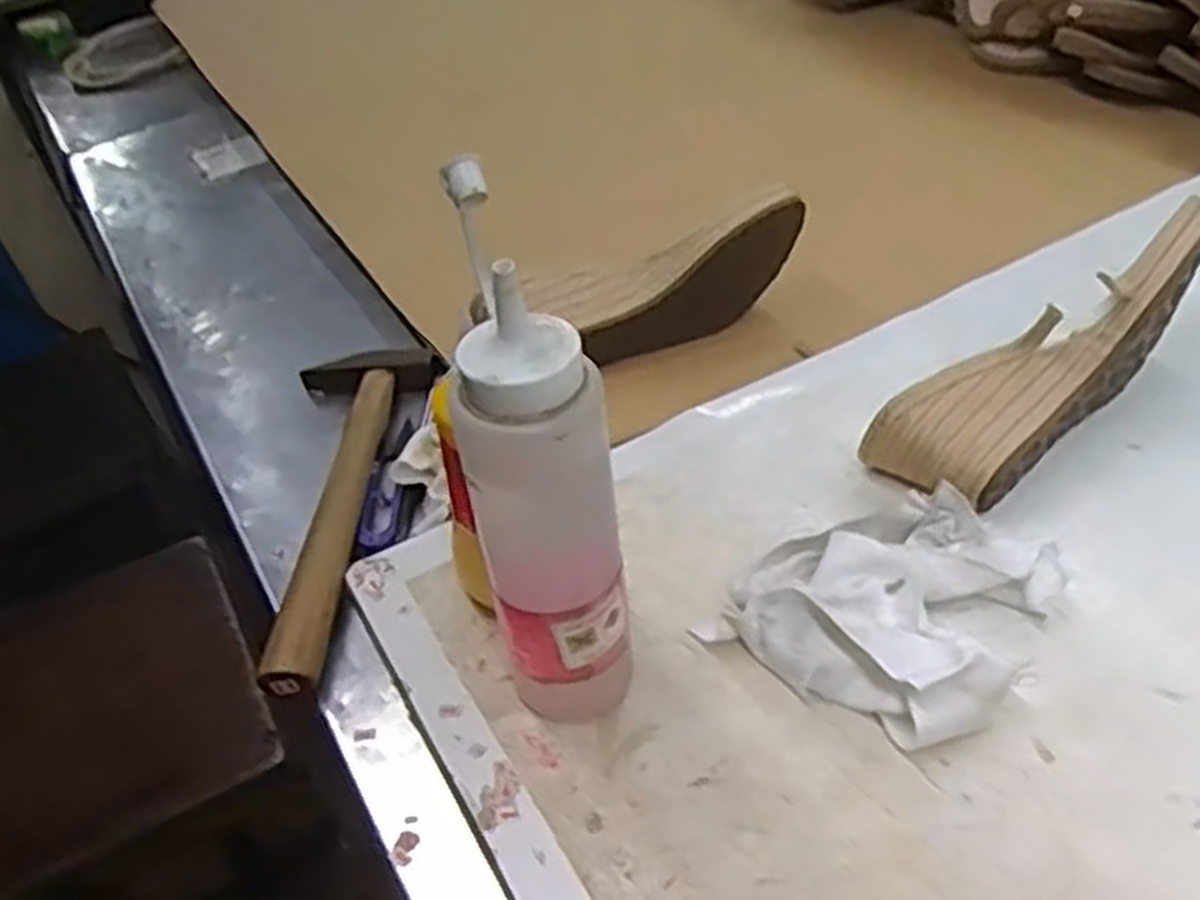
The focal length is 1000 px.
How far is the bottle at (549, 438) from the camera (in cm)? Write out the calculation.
Opposite edges: (478, 163), (539, 716)
Actual size ≈ 23.0 cm
Size in the image = √((539 - 478)² + (716 - 163)²) = 556 px
Depth = focal length · actual size / size in the image = 1000 · 23.0 / 556 = 41.4 cm
